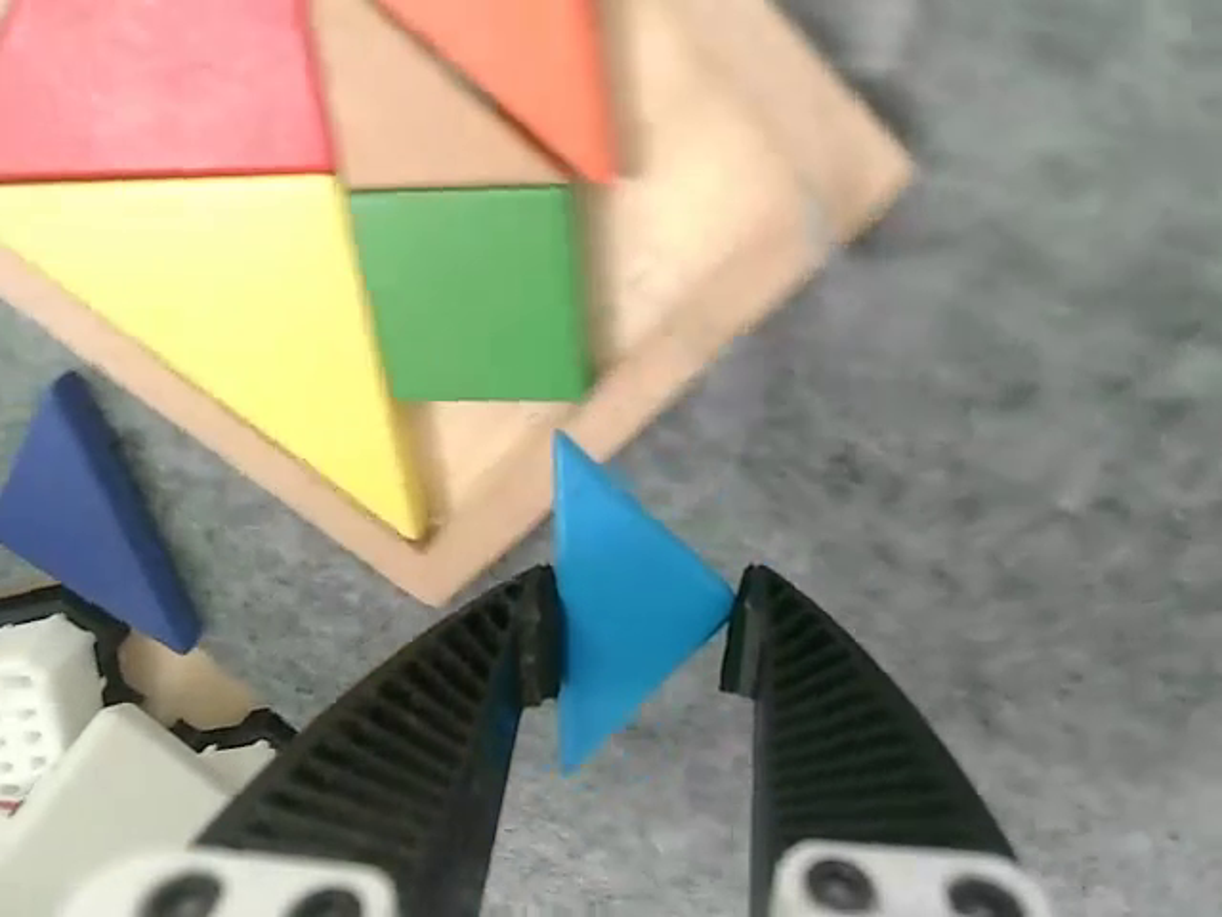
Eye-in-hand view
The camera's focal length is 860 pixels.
Would you mind estimating how wide the green square is? Answer in a sentence. -> The physical width of the green square comes out to 3.5 cm.
Depth to the square wooden tray, please. Answer in a sentence. -> The square wooden tray has a depth from the camera of 12.8 cm.
i need the depth for the green square
Answer in a sentence. -> The camera depth at the green square is 13.9 cm.
